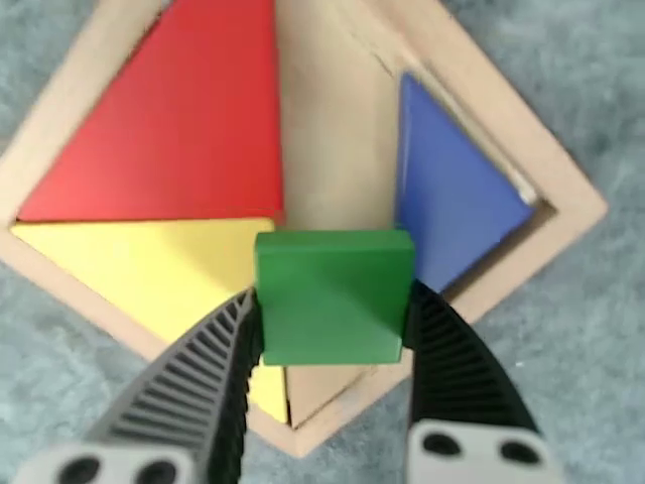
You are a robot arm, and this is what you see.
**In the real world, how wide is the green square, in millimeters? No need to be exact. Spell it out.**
Forty millimetres

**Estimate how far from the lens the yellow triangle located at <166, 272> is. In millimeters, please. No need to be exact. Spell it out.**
One hundred thirty-eight millimetres

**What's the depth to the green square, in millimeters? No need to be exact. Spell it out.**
One hundred twenty-four millimetres

